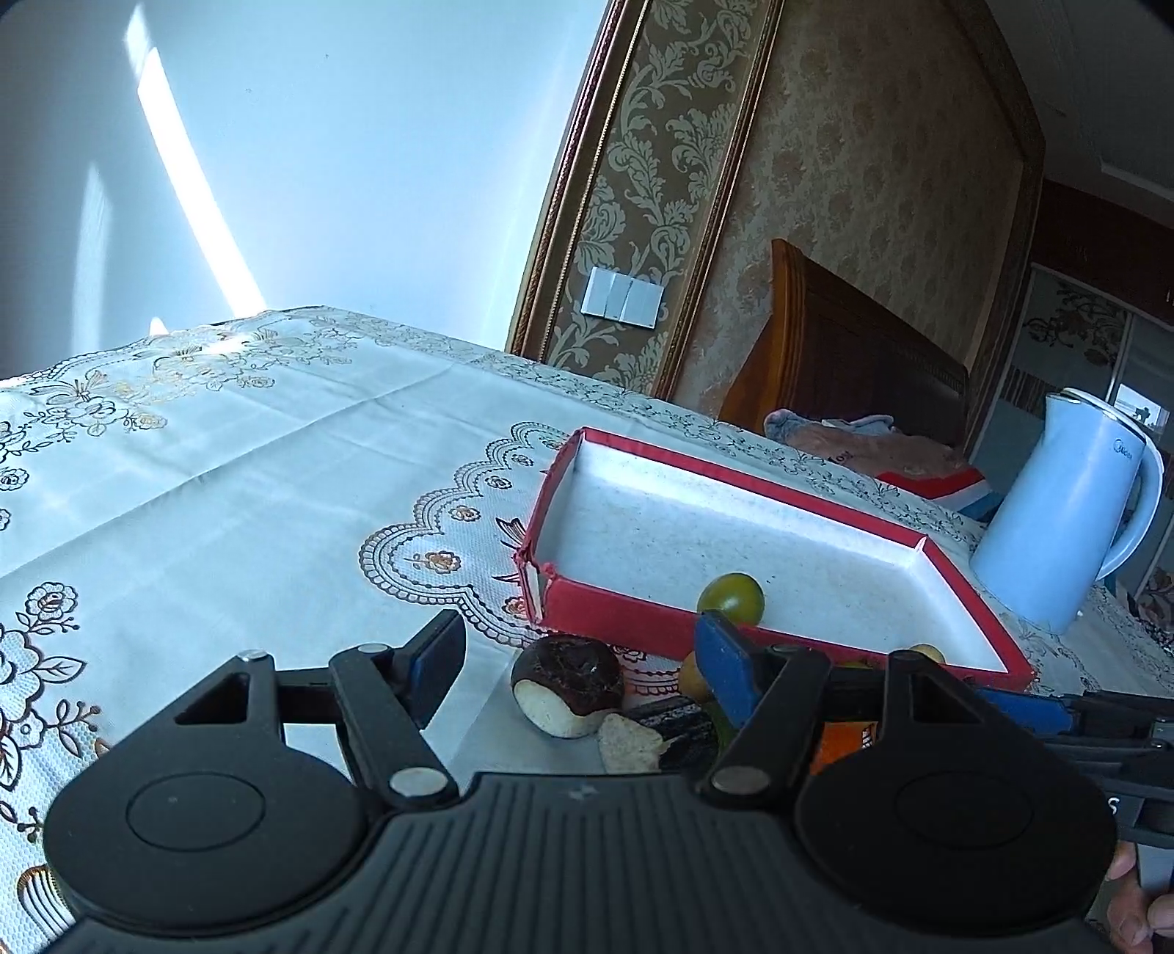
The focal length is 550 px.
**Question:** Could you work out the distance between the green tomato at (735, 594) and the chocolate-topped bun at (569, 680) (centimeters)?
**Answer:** about 10.6 centimeters

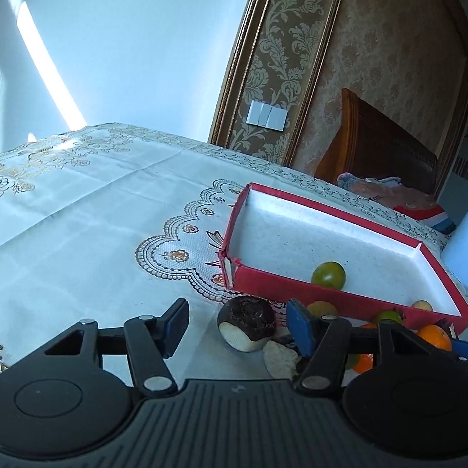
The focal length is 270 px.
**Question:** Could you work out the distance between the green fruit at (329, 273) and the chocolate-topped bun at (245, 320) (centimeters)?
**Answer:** about 10.6 centimeters

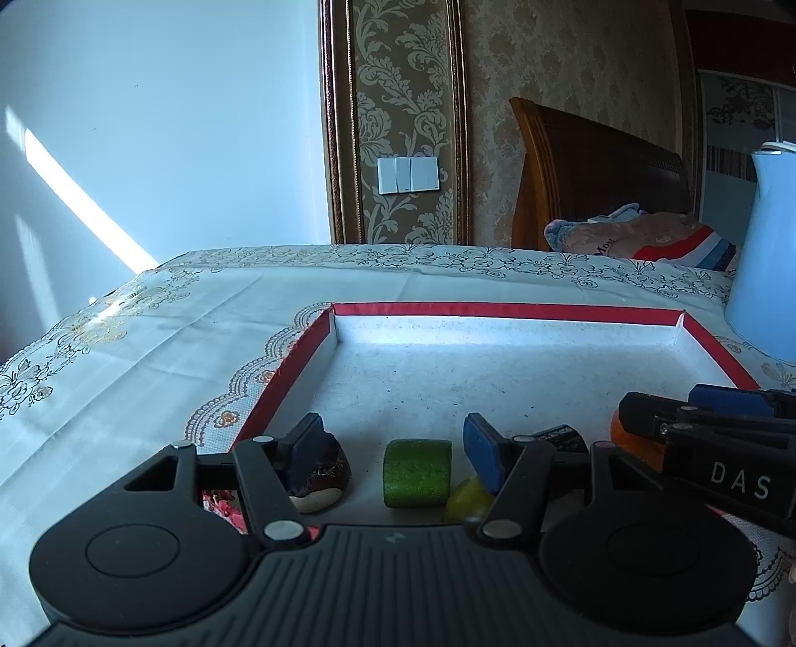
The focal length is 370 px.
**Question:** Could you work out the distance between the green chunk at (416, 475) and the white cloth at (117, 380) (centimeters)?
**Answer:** about 28.1 centimeters

